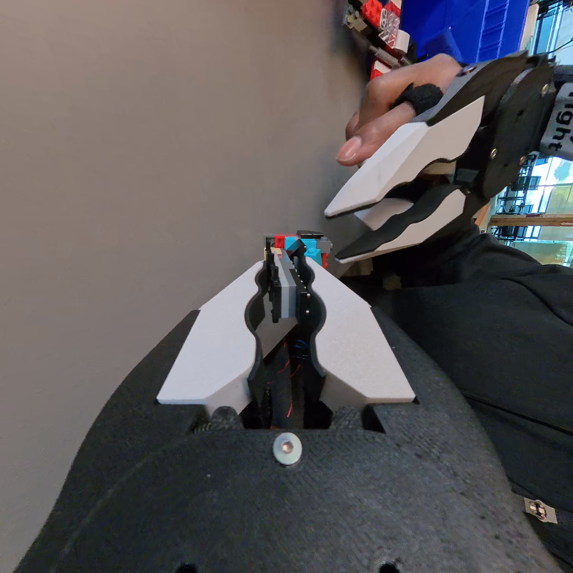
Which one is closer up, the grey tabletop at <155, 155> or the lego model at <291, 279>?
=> the lego model
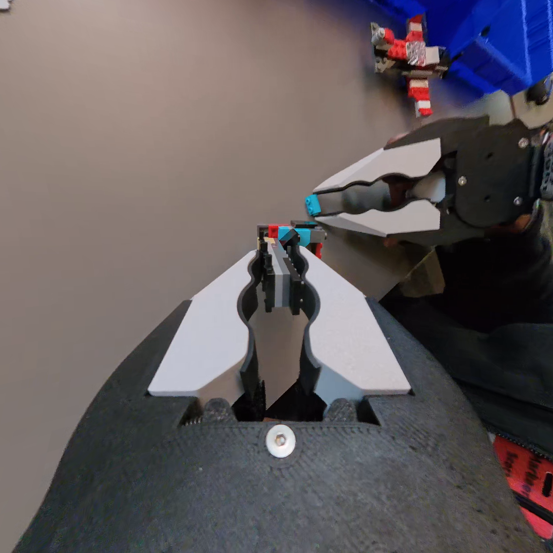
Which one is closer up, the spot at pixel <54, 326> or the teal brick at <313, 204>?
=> the spot at pixel <54, 326>
